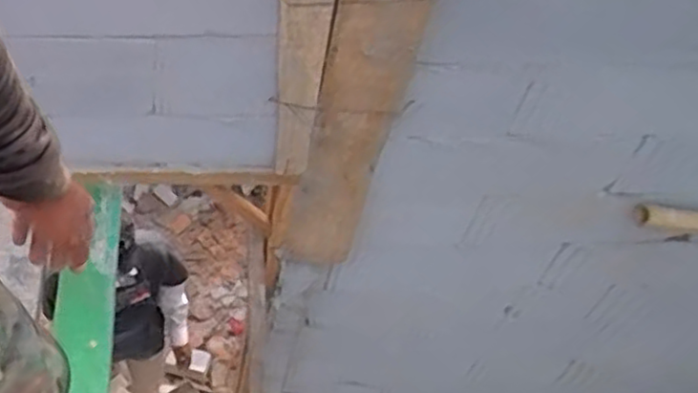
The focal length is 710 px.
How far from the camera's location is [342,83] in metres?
1.399

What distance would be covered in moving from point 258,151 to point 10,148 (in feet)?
3.181

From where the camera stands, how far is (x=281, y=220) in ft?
5.786

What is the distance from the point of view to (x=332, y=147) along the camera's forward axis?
153.8 centimetres

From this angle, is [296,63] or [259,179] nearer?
[296,63]

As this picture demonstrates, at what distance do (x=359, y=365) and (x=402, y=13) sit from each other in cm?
142.0

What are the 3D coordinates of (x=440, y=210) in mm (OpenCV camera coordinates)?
(223, 32, 1915)

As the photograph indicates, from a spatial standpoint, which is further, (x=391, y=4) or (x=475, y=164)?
(x=475, y=164)

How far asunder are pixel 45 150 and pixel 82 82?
713 mm

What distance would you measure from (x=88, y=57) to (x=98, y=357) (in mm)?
590

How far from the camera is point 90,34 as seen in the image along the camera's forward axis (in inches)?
46.60

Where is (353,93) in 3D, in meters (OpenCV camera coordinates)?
(0.006, -0.206, 1.426)

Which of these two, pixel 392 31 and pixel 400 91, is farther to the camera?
pixel 400 91

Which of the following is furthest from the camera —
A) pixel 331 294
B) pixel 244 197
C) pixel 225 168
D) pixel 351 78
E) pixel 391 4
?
pixel 331 294

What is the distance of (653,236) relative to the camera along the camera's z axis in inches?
84.37

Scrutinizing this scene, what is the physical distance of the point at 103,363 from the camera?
1.362 m

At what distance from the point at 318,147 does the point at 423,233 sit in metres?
0.556

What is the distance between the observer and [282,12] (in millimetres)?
1233

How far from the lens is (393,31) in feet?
4.308

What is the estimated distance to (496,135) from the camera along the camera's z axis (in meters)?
1.718

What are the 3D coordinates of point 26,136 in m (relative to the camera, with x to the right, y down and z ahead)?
(-0.274, -0.050, 0.565)

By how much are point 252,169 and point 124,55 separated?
42.8 cm

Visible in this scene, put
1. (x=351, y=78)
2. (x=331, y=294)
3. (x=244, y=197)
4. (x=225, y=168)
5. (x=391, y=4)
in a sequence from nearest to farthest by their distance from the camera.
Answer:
(x=391, y=4) → (x=351, y=78) → (x=225, y=168) → (x=244, y=197) → (x=331, y=294)
